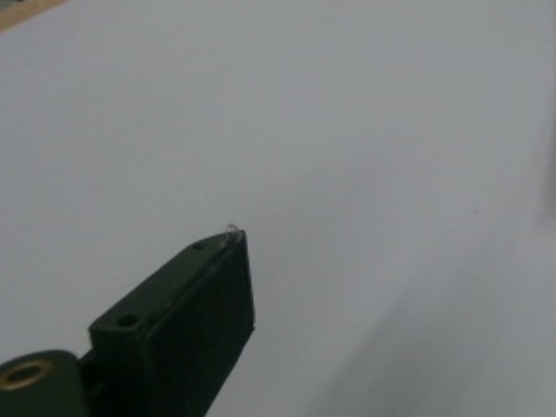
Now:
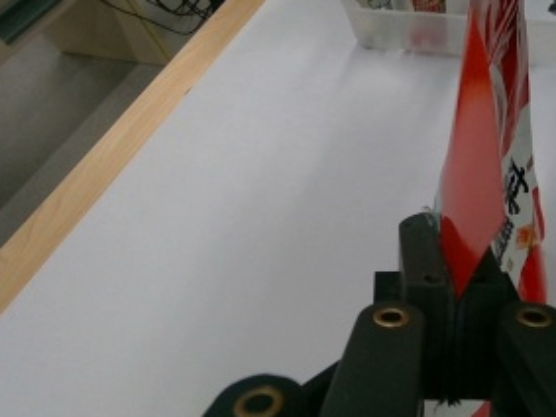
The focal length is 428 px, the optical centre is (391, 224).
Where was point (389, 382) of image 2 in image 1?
on the gripper
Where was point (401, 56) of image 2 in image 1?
out of view
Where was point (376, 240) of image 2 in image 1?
[470, 46]
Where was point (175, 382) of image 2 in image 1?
[174, 122]
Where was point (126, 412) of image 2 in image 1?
[106, 136]
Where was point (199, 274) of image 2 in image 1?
[244, 35]
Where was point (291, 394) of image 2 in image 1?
on the gripper
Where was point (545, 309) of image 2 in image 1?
on the gripper
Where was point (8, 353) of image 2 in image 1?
[12, 56]
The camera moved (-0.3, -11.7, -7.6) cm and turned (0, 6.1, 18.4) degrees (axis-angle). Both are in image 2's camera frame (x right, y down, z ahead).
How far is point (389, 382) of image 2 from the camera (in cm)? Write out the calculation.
Match in image 1: it moves with the camera, so can't triangulate
Depth ≈ 6.0 cm
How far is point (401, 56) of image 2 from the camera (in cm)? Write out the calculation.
Match in image 1: out of view, so can't triangulate
Depth ≈ 42.5 cm
